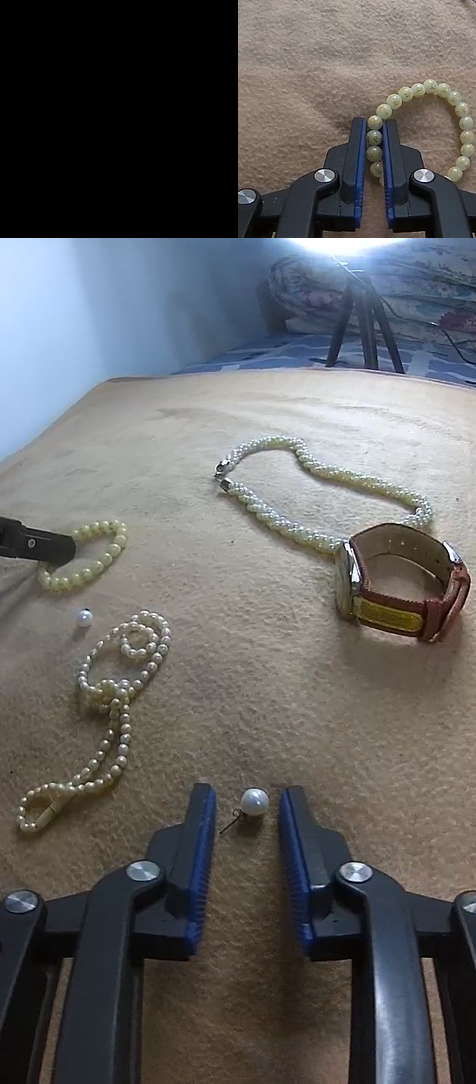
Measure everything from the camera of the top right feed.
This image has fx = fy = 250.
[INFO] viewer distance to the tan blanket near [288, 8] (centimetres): 14.7
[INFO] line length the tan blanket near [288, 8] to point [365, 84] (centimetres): 7.1
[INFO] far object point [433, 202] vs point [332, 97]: point [332, 97]
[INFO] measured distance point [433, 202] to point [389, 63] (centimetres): 8.8
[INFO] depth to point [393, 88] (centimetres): 13.7
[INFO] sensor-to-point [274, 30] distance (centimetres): 14.3
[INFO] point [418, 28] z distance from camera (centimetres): 14.6
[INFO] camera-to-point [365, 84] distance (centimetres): 13.7
